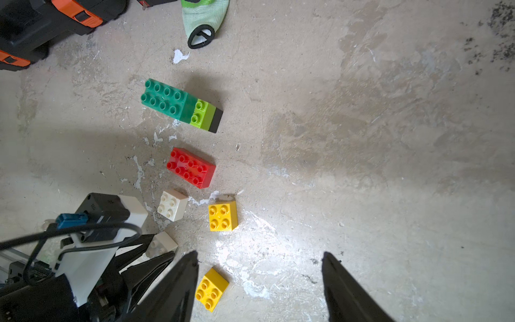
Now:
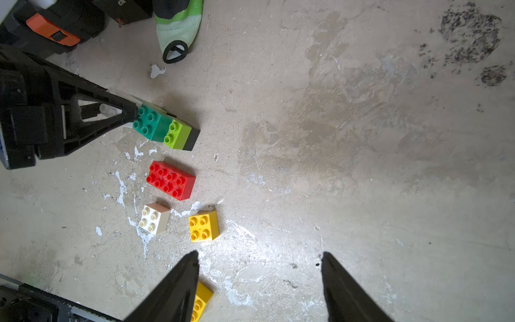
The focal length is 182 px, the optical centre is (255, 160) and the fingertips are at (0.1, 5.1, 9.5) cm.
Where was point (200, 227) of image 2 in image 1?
[220, 216]
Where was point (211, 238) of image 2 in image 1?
[230, 228]
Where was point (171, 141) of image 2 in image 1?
[198, 120]
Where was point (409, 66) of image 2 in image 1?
[452, 61]
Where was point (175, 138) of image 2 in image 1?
[202, 118]
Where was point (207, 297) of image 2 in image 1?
[223, 286]
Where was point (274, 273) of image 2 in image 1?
[293, 267]
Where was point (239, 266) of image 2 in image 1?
[257, 258]
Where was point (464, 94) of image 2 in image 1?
[511, 93]
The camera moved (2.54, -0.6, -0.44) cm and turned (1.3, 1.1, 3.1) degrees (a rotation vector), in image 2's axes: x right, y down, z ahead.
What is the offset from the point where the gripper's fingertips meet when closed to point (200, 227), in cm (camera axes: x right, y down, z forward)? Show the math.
Same point in image 1: (220, 216)
Lens distortion: small
Without the rotation = (220, 216) rotated by (-1.3, -1.1, -3.1) degrees = (219, 223)
Disparity in x = 219 − 200 = 19 px
Pixels from centre = 219 − 255 = -36 px
Depth = (focal length × move right − pixels from centre × move ahead) ÷ disparity = (182 × 2.54 − (-36) × (-0.44)) ÷ 19 = (462.28 − 15.84) ÷ 19 = 446.44 ÷ 19 = 23.5 cm
Right of the camera ≈ -7.1 cm
Down from the camera ≈ 8.2 cm
Offset = (right, down, depth) − fingertips = (-7.1, 8.2, 23.5) − (0.1, 5.1, 9.5) = (-7.2, 3.1, 14.0) cm
Between the fingers? no
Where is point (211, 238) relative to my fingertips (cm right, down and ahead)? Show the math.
Same point in image 1: (230, 228)
Lens distortion: small
Without the rotation = (230, 228) rotated by (-1.3, -1.1, -3.1) degrees = (230, 234)
Disparity in x = 230 − 211 = 19 px
Pixels from centre = 230 − 255 = -25 px
Depth = (focal length × move right − pixels from centre × move ahead) ÷ disparity = (182 × 2.54 − (-25) × (-0.44)) ÷ 19 = (462.28 − 11) ÷ 19 = 451.28 ÷ 19 = 23.8 cm
Right of the camera ≈ -5.8 cm
Down from the camera ≈ 9.6 cm
Offset = (right, down, depth) − fingertips = (-5.8, 9.6, 23.8) − (0.1, 5.1, 9.5) = (-5.9, 4.5, 14.3) cm
Between the fingers? no
